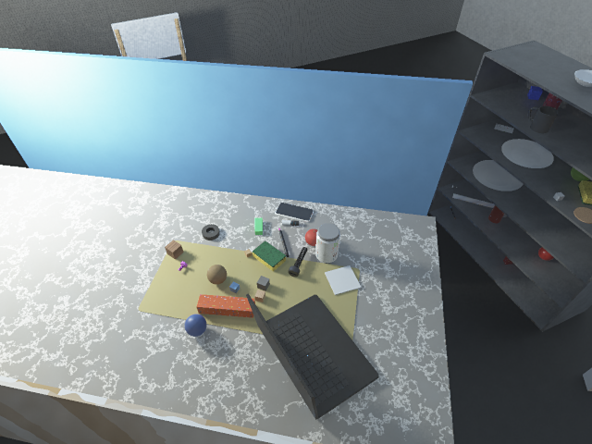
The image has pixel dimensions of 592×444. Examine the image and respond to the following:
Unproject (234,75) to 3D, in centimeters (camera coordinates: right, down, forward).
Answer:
(-22.3, -53.0, 143.3)

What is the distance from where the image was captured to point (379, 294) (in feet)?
4.325

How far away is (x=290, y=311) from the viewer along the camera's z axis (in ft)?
4.130

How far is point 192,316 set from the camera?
1185 mm

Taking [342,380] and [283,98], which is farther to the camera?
[283,98]

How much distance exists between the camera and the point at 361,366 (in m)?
1.140

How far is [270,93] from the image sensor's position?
146.3 cm

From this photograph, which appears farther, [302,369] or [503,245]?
[503,245]

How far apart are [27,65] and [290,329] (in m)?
1.459

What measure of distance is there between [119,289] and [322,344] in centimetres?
70.1

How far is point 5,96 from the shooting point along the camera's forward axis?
66.33 inches

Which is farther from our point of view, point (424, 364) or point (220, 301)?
point (220, 301)

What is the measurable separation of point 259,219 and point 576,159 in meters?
1.256

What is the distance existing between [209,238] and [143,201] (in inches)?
14.60

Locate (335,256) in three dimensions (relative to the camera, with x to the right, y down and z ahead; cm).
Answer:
(13.6, 12.0, 138.6)

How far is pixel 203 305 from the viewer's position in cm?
123.9

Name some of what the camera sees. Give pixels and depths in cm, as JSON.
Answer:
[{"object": "sponge", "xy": [269, 255], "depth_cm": 138.5}, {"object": "ball", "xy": [216, 274], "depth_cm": 129.5}, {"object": "box", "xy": [224, 305], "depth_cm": 123.9}]

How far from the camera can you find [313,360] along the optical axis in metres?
1.150
